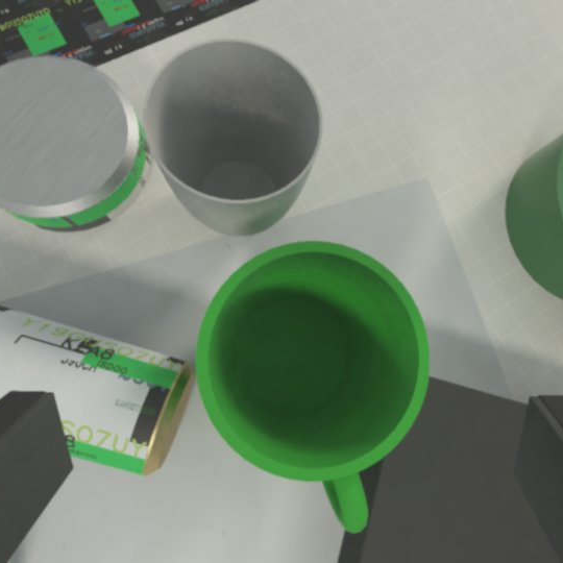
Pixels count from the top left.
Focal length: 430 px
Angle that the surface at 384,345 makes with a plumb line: 4 deg
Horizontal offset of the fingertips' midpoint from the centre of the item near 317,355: 0.9 inches
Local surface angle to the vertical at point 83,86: 90 deg
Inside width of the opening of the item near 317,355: 2.9 inches
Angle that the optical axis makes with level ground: 80 deg
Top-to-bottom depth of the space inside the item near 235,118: 3.4 inches
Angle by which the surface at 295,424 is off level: 83 deg
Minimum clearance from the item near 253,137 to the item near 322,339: 0.8 inches
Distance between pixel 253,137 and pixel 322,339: 4.6 inches
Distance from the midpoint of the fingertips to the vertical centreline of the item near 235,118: 4.2 inches
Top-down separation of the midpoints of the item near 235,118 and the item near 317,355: 3.7 inches
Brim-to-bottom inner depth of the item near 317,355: 3.5 inches
